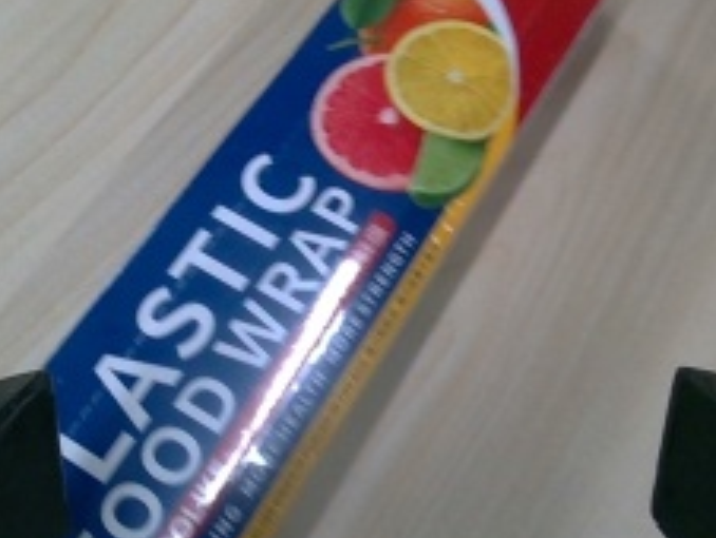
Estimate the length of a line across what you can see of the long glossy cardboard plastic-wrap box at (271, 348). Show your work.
Real span ≈ 4.8 cm
Edge pixels: (132, 261), (349, 397)
Apparent span = √((349 − 132)² + (397 − 261)²) = 256 px
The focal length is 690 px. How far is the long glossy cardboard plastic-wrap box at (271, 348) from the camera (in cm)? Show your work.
Distance = focal length × real span ÷ apparent span = 690 × 4.8 ÷ 256 = 12.9 cm
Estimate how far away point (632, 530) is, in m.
0.18
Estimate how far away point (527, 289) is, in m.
0.19
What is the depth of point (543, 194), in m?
0.20
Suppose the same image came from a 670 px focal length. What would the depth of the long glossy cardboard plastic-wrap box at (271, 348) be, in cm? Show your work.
Distance = focal length × real span ÷ apparent span = 670 × 4.8 ÷ 256 = 12.6 cm
